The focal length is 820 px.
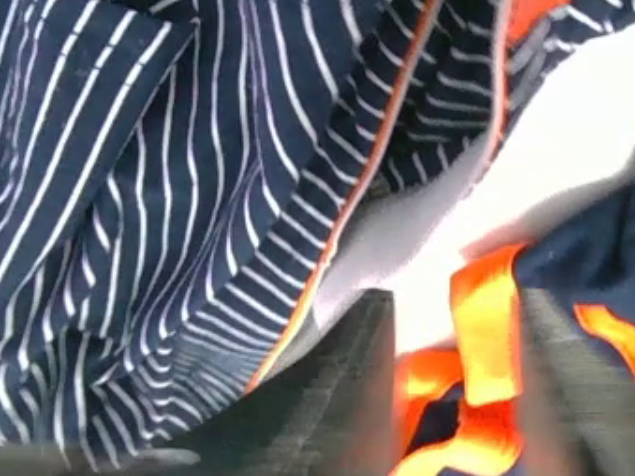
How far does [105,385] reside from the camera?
0.828 feet

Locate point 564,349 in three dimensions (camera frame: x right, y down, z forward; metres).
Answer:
(0.033, 0.015, 0.105)

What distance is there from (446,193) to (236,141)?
0.153ft

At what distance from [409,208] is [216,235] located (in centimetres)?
4.6

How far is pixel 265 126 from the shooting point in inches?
6.65

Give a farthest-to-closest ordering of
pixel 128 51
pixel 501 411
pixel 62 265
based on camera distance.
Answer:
1. pixel 501 411
2. pixel 62 265
3. pixel 128 51

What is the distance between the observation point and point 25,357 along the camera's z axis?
24.5 centimetres

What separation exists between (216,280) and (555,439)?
132 millimetres

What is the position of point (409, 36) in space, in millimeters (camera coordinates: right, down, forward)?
(16, -37, 147)

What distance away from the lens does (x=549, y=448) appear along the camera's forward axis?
0.07 m

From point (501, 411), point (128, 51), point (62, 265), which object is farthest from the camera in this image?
point (501, 411)

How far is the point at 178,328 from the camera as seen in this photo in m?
0.22

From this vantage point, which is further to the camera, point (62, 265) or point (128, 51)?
point (62, 265)

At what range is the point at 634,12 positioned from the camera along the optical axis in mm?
156

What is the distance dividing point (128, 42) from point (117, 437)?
0.14 metres

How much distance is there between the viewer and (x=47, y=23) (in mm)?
180

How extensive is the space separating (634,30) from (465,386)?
0.12m

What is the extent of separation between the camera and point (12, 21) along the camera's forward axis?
0.611 ft

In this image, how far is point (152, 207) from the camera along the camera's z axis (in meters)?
0.20

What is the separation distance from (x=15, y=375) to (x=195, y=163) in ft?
0.34

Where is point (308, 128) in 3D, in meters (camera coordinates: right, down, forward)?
(-0.002, -0.022, 0.163)

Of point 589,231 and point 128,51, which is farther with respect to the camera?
point 589,231

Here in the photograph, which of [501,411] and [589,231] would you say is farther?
[501,411]
